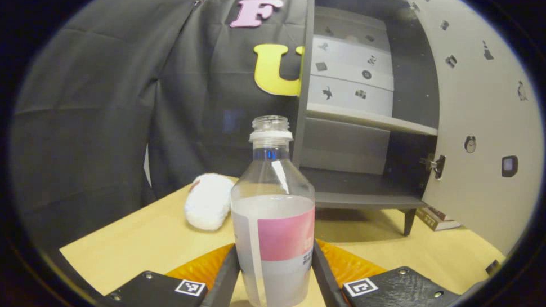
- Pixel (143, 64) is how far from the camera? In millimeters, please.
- about 636 millimeters
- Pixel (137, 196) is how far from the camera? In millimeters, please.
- about 708 millimeters
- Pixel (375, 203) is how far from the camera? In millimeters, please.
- about 325 millimeters
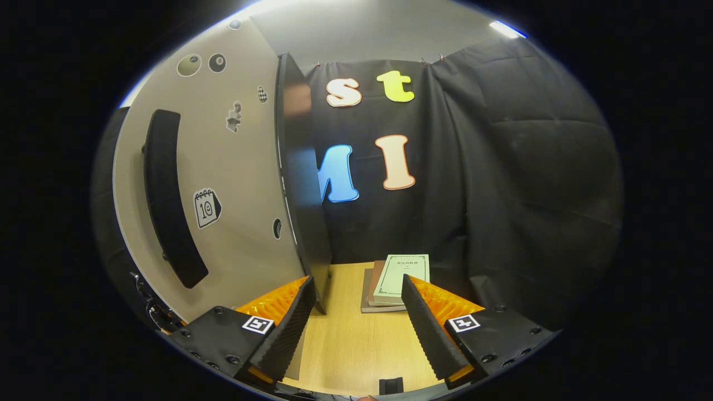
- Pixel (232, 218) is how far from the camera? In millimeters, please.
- about 191 millimeters
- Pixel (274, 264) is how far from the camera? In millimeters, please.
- about 283 millimeters
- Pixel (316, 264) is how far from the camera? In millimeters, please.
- about 482 millimeters
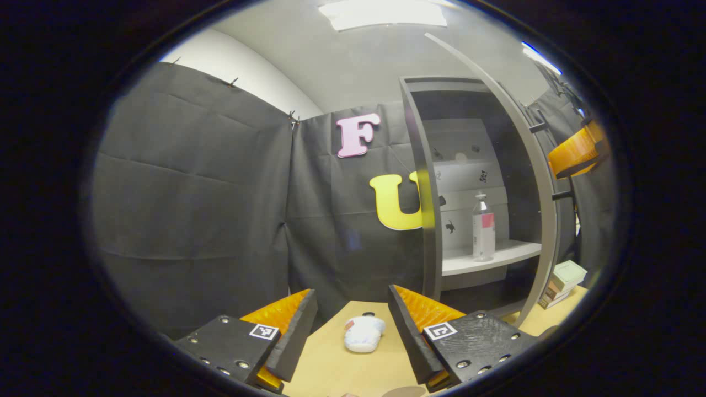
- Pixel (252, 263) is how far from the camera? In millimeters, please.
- about 718 millimeters
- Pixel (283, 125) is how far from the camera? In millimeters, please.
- about 1154 millimeters
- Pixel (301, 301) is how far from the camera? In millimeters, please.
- about 117 millimeters
